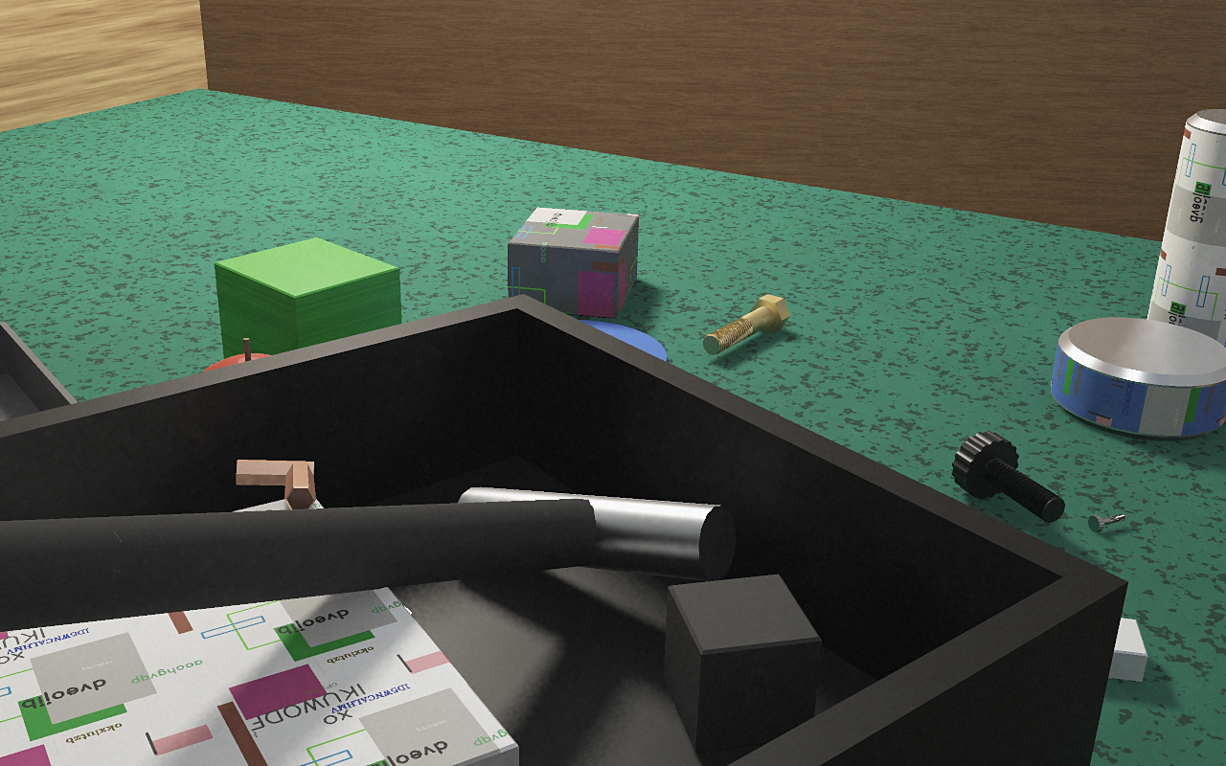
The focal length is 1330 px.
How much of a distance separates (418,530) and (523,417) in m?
0.199

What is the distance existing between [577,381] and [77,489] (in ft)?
0.651

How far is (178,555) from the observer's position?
0.327 meters

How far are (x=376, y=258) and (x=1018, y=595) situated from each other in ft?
1.855

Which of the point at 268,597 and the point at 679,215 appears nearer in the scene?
the point at 268,597

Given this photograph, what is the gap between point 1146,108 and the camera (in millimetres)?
2921

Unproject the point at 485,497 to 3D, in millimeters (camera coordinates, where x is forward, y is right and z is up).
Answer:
(513, -49, -44)

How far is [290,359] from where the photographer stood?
521 mm

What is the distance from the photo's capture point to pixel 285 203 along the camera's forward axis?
38.64 inches

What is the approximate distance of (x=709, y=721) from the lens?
0.415 meters

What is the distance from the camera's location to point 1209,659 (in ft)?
1.572

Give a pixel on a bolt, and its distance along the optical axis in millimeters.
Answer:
(998, 474), 571 millimeters

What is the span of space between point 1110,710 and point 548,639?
0.195 meters

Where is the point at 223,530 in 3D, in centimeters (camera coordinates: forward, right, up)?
(34.2, -10.0, -3.8)

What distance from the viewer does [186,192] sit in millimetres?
1001

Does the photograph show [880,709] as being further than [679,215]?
No

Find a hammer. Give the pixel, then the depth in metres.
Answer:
[339,551], 0.372 metres

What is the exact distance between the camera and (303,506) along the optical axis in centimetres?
42.2

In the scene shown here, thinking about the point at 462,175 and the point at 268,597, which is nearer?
the point at 268,597
